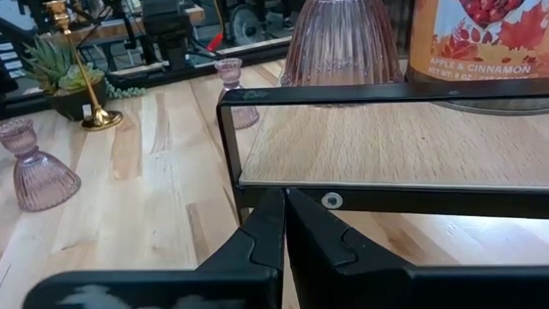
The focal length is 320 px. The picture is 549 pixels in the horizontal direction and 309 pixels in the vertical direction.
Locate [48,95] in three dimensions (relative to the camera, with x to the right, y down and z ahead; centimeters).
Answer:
(-39.8, -10.4, 53.1)

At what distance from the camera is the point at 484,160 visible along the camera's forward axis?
0.381ft

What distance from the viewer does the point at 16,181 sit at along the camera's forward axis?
0.340 metres

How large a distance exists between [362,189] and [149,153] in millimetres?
380

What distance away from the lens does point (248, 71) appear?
2.275 ft

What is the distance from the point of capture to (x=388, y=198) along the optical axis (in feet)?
0.362

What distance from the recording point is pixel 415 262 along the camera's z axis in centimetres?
25.1

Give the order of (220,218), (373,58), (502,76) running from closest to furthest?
(502,76), (373,58), (220,218)

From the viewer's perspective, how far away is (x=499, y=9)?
123 mm

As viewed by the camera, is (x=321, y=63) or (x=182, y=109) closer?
(x=321, y=63)

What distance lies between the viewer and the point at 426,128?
13.5 centimetres

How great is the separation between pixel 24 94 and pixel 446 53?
76.9 centimetres

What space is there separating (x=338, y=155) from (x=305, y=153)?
0.52 inches

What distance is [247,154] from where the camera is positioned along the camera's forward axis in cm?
13.2

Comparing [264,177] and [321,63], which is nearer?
[264,177]

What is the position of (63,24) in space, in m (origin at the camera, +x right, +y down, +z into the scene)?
(-0.306, -0.187, 0.436)

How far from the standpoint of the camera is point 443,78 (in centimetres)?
14.7

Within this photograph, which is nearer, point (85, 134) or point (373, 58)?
point (373, 58)

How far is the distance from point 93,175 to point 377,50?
0.378 metres

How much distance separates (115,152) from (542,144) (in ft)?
1.508

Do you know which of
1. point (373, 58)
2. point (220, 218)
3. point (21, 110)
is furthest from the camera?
point (21, 110)

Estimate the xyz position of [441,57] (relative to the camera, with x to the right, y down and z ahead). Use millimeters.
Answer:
(75, -44, 145)

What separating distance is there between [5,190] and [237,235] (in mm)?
460
